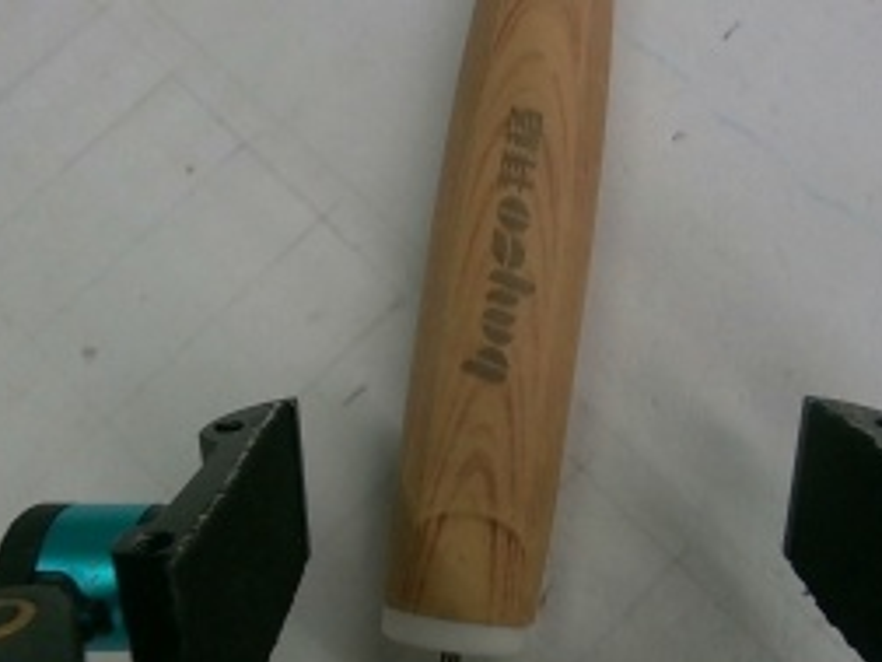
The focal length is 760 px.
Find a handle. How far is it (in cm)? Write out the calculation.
Pixel: (523, 155)
Opposite edges: (420, 310), (576, 332)
Apparent size = sqrt((576 - 420)**2 + (332 - 310)**2) = 158 px
Actual size ~ 2.2 cm
Distance from the camera = focal length * actual size / apparent size = 760 * 2.2 / 158 = 10.6 cm
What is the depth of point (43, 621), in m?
0.06
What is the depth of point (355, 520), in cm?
11.7
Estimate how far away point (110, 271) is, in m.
0.13
